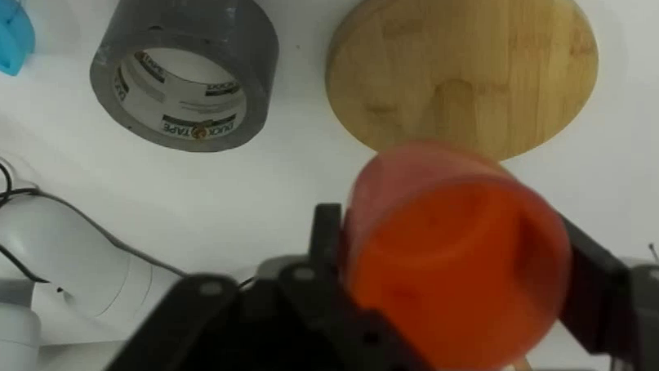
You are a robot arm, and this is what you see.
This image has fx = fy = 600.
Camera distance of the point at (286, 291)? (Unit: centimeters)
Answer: Around 11.9 cm.
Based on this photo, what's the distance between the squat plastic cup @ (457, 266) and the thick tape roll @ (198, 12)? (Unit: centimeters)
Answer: Around 19.7 cm.
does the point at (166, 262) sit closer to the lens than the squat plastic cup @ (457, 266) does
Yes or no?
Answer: No.
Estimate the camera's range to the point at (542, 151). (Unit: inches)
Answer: Around 16.9 in.
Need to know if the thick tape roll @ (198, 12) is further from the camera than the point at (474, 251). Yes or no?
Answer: Yes.
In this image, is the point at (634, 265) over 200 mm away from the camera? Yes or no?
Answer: No.
